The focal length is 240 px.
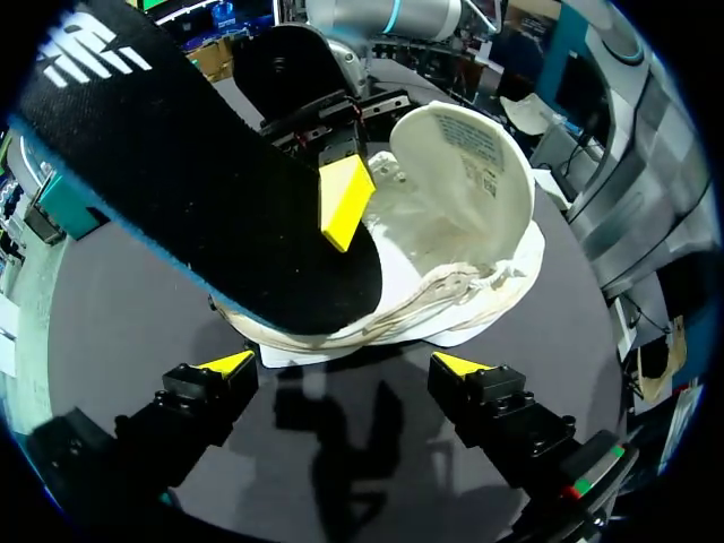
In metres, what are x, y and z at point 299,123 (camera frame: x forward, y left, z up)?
(0.136, 0.037, 0.099)

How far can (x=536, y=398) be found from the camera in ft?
0.54

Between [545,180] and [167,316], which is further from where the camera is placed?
[545,180]

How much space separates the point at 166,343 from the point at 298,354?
143 millimetres

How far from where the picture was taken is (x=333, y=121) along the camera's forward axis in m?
0.13

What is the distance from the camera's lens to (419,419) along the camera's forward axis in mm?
164

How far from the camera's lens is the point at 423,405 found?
17.0cm

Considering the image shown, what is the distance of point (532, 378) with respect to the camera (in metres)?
0.17

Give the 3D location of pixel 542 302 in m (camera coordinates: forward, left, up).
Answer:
(0.213, -0.219, -0.037)

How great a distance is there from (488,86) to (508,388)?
14.433ft

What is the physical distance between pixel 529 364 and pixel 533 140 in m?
2.09

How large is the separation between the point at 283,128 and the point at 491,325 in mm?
245

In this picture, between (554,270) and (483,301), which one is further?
(554,270)

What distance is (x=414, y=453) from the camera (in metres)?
0.15

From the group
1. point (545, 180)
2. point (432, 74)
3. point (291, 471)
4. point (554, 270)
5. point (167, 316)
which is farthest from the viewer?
point (432, 74)

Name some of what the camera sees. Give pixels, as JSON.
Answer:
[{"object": "shoe", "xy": [464, 192]}, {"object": "insole", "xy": [194, 182]}]

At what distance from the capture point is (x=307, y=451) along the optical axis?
0.15m

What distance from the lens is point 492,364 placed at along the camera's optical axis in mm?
184
